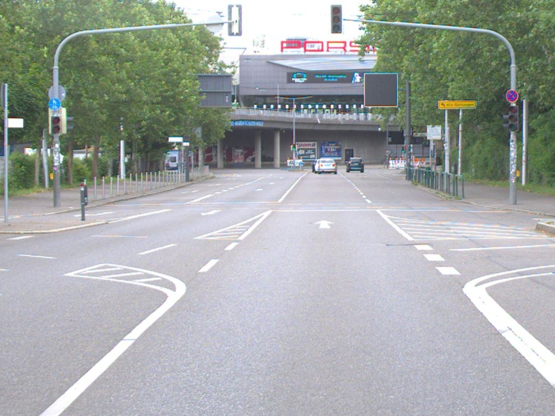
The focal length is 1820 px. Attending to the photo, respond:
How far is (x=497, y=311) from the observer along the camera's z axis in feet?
58.6

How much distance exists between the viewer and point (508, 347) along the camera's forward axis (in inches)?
573

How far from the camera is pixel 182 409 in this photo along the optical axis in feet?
36.6

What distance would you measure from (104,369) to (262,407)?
7.20 ft

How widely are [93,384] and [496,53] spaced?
63665 millimetres

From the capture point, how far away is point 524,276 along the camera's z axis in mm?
23134

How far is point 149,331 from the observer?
51.7ft

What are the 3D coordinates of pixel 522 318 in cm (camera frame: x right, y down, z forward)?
(232, 104, 1718)

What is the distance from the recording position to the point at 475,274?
23.3 meters

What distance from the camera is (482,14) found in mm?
66670

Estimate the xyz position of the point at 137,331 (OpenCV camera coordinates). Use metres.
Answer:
(-1.21, 1.06, 15.80)

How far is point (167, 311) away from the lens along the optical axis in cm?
1754

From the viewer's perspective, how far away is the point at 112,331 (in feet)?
52.1

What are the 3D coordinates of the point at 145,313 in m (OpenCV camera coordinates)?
(-1.27, 1.01, 17.56)
